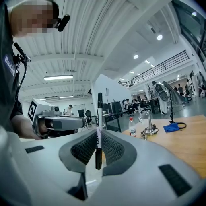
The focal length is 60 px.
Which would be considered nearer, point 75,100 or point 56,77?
point 56,77

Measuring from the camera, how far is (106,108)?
3.38 m

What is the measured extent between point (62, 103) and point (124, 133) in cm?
488.0

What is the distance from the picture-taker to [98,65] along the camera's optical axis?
222.5 centimetres

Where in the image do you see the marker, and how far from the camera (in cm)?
(99,130), 10.2 cm

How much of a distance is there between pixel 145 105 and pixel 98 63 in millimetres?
3322

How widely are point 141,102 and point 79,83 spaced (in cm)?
385.9

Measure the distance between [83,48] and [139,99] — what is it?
3.69m

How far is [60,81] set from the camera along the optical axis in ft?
9.16

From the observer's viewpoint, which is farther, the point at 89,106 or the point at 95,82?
the point at 89,106

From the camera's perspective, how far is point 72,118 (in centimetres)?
13.5

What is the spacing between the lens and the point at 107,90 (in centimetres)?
332.7

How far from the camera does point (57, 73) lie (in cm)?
210.5

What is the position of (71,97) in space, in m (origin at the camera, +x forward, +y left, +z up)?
(4.458, 2.501, 0.426)

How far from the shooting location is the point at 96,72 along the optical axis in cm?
255.4

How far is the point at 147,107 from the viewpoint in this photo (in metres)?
3.20

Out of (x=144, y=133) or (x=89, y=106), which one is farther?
(x=89, y=106)

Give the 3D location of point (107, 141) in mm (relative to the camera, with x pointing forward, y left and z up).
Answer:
(84, -8, -59)
